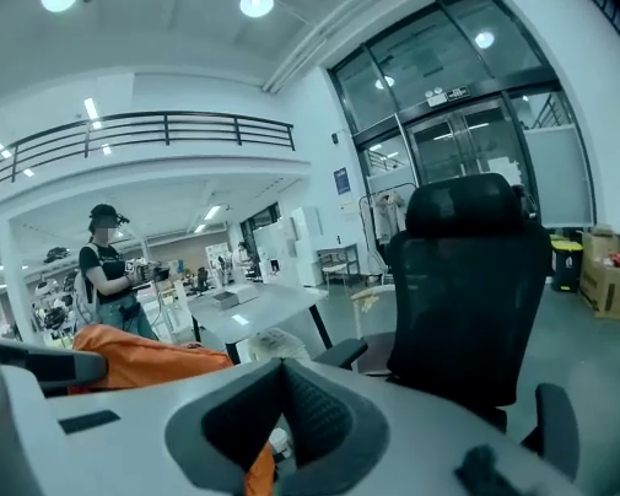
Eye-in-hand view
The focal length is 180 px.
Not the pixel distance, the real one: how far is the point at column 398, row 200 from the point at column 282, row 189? 3.0 m.
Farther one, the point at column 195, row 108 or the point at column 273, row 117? The point at column 273, row 117.
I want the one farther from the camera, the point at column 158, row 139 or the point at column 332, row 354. The point at column 158, row 139.
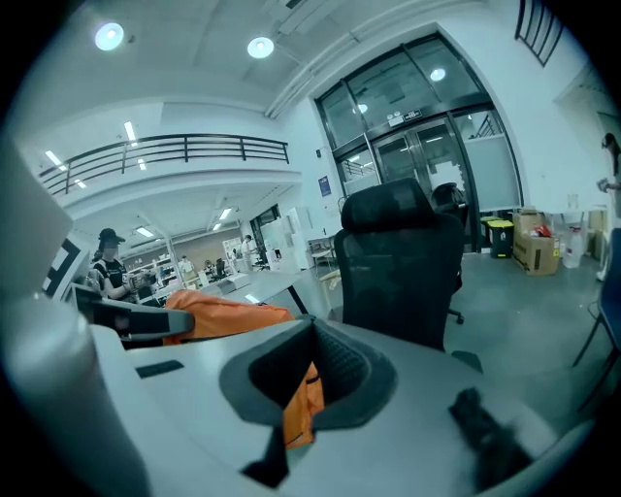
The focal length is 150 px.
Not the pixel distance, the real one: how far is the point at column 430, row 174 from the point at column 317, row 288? 3.0 m.
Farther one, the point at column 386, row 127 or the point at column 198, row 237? The point at column 198, row 237.
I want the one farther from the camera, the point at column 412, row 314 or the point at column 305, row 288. The point at column 305, row 288.
